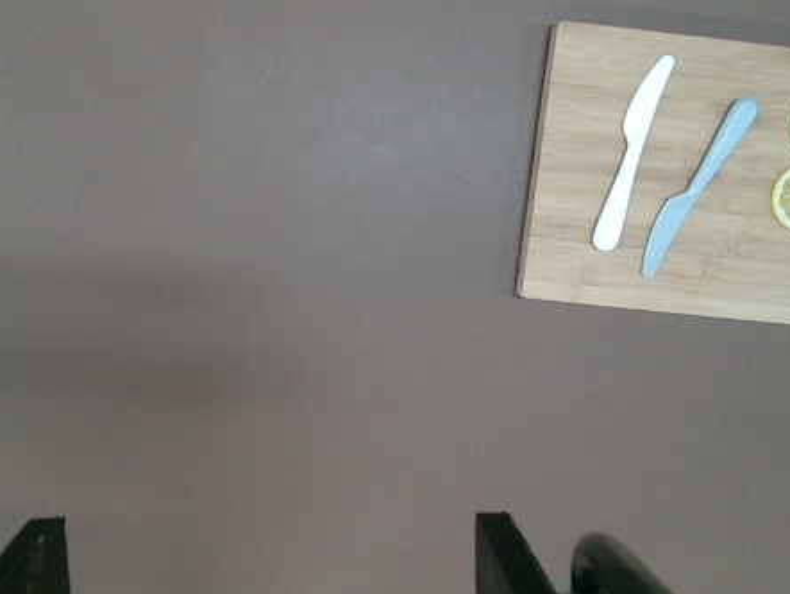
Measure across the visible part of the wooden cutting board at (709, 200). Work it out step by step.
Actual size ≈ 23.8 cm
Endpoints: (697, 314), (728, 42)
Size in pixels = √((728 - 697)² + (314 - 42)²) = 274 px
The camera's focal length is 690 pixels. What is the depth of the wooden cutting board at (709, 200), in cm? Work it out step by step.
Depth = focal length × actual size / size in pixels = 690 × 23.8 / 274 = 59.9 cm
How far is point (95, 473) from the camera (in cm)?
63.2
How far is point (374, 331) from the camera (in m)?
0.625
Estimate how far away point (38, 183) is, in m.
0.601
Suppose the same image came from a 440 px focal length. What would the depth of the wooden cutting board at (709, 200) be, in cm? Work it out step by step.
Depth = focal length × actual size / size in pixels = 440 × 23.8 / 274 = 38.2 cm
